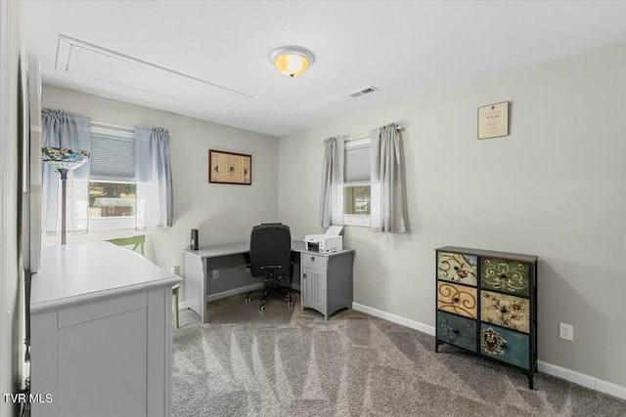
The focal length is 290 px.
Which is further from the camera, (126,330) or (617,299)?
(617,299)

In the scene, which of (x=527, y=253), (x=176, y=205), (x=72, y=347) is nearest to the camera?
(x=72, y=347)

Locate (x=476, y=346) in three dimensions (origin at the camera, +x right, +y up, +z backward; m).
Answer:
(1.30, -1.09, -2.32)

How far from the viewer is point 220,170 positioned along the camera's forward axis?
3.93 m

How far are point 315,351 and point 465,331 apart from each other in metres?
1.26

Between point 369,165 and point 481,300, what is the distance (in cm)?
182

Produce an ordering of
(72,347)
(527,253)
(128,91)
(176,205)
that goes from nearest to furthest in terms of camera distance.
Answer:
(72,347)
(527,253)
(128,91)
(176,205)

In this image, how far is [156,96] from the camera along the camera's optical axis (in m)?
2.93

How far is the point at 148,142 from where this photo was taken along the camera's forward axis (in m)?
3.23

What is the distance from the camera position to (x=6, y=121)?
613 millimetres

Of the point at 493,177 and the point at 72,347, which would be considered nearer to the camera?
the point at 72,347

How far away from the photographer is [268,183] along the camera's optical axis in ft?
14.9

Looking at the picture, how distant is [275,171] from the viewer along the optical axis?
4.61m

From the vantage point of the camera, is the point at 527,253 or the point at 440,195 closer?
the point at 527,253

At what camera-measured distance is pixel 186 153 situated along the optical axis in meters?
3.60

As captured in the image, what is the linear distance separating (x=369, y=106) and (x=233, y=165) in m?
1.98

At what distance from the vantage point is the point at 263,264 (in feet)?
11.2

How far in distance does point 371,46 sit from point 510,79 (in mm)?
1273

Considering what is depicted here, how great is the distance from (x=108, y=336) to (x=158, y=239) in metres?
2.42

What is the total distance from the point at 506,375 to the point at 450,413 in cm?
70

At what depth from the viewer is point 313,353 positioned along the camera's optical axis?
2535 millimetres

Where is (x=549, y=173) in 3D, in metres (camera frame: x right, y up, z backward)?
(1.80, 0.27, -2.24)

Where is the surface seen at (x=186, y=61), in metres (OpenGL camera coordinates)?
(-0.97, 1.13, -2.25)
